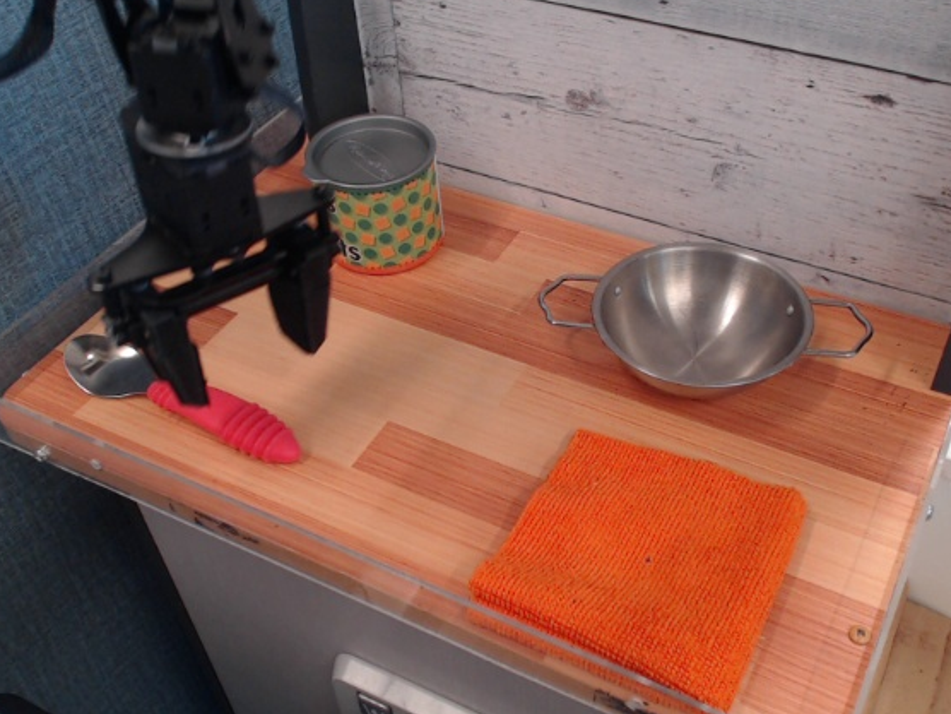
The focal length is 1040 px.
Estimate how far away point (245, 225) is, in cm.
39.1
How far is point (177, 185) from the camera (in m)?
0.369
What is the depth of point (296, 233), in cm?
41.7
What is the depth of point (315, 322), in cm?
43.7
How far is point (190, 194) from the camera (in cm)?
36.8
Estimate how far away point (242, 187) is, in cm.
38.1
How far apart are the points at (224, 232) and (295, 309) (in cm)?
6.0
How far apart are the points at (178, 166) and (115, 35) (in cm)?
4.6
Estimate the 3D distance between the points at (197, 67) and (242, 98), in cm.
2.3
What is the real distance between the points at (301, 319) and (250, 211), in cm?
6.2
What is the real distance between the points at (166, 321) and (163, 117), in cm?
7.4
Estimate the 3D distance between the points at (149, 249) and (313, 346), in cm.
8.3
